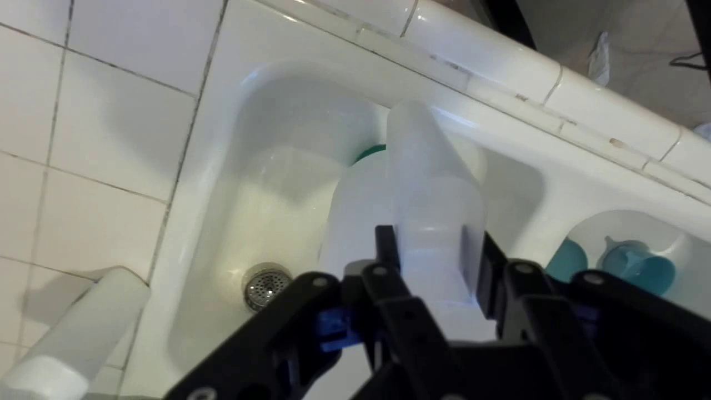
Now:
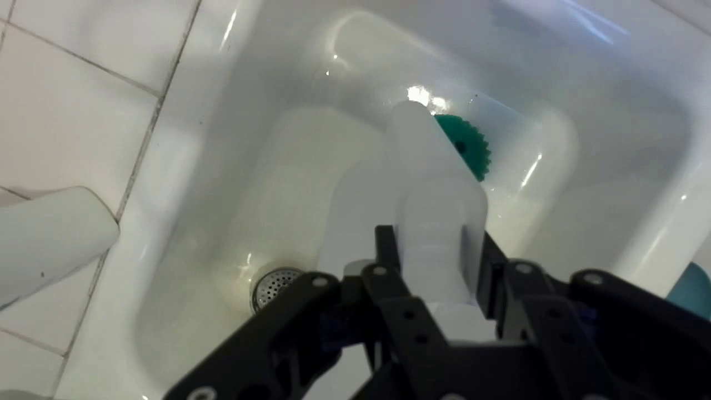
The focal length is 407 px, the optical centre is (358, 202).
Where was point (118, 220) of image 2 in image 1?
[148, 283]
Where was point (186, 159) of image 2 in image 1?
[192, 240]
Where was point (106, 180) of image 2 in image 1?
[136, 259]
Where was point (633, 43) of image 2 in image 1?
[497, 141]
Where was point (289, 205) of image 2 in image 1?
[266, 223]
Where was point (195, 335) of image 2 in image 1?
[207, 332]
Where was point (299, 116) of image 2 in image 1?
[266, 156]
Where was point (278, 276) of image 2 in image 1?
[263, 277]
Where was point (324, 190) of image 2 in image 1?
[292, 209]
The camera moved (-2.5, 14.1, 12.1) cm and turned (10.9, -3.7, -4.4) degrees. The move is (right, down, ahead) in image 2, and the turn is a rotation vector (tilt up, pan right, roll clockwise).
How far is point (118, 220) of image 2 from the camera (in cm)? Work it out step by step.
Same point in image 1: (148, 283)
Lens distortion: small
With the camera's turn undone = (148, 283) rotated by (-10.9, 3.7, 4.4) degrees = (162, 347)
Parallax in y = 347 − 220 = 127 px
Pixels from centre = 347 − 202 = 145 px
Depth = (focal length × move down − pixels from centre × move ahead) / parallax = (407 × 14.1 − 145 × 12.1) / 127 = (5738.7 − 1754.5) / 127 = 3984.2 / 127 = 31.4 cm
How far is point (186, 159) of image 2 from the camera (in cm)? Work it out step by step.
Same point in image 1: (192, 240)
Lens distortion: small
With the camera's turn undone = (192, 240) rotated by (-10.9, 3.7, 4.4) degrees = (212, 306)
Parallax in y = 306 − 159 = 147 px
Pixels from centre = 306 − 202 = 104 px
Depth = (focal length × move down − pixels from centre × move ahead) / parallax = (407 × 14.1 − 104 × 12.1) / 147 = (5738.7 − 1258.4) / 147 = 4480.3 / 147 = 30.5 cm
